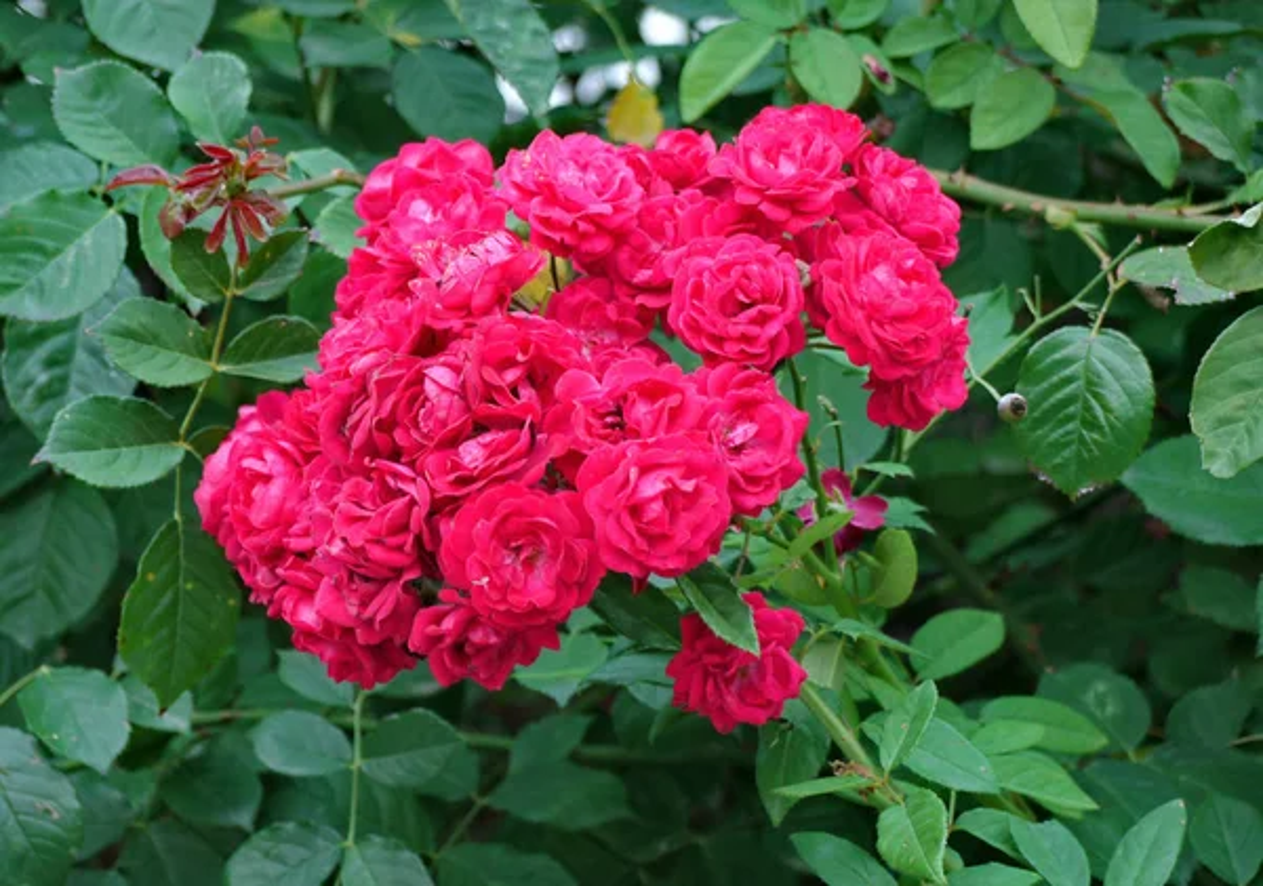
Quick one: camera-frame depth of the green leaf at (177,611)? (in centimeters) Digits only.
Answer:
65.9
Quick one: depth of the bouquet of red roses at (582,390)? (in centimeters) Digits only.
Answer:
52.6
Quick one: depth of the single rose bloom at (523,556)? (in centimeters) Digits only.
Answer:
51.1
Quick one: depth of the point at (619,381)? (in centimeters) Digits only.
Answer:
52.7
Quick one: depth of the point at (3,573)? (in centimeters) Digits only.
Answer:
75.1
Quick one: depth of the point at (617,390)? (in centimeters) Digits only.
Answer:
52.6
